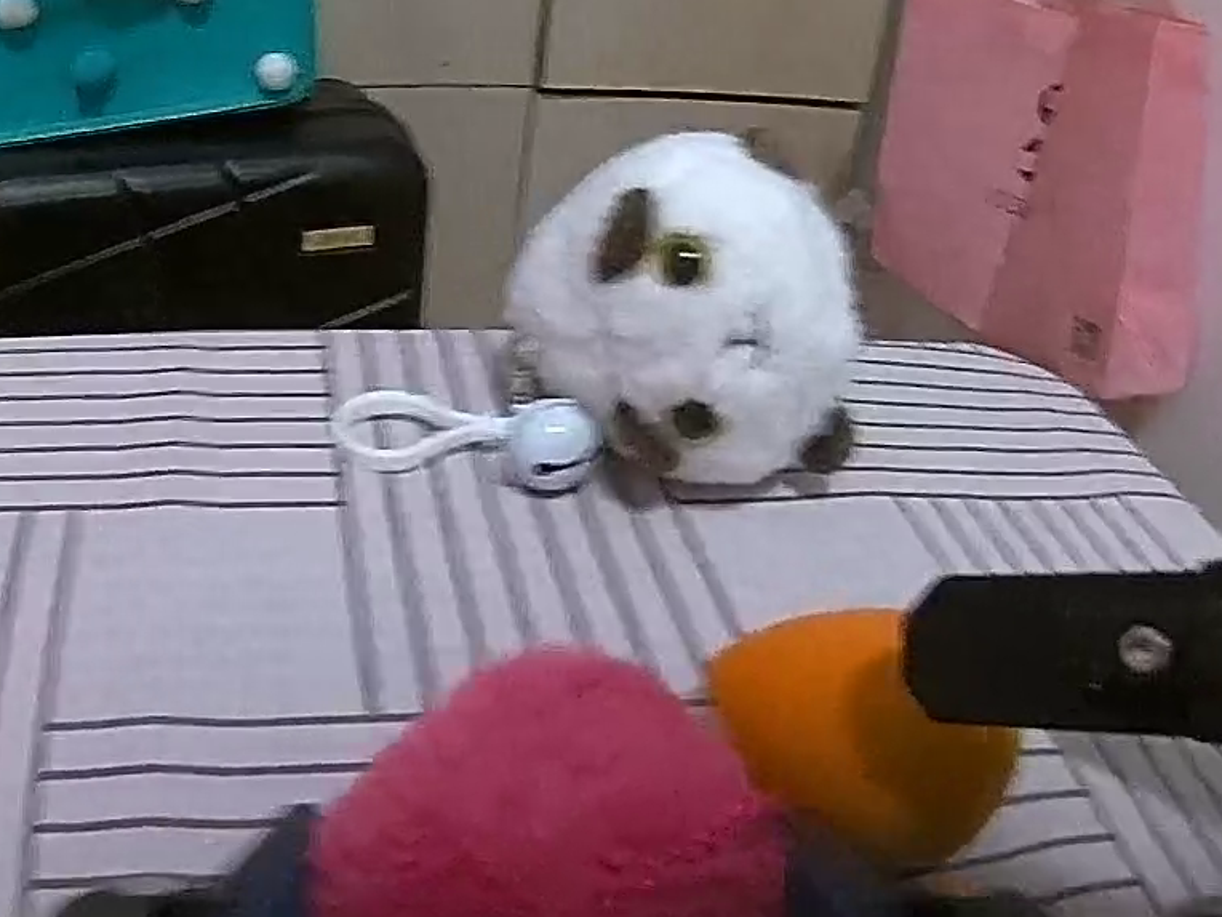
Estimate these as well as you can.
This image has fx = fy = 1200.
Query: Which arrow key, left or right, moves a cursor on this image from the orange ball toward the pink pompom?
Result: left
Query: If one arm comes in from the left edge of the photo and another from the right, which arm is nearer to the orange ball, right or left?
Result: right
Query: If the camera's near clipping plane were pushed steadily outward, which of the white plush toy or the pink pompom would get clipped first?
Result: the pink pompom
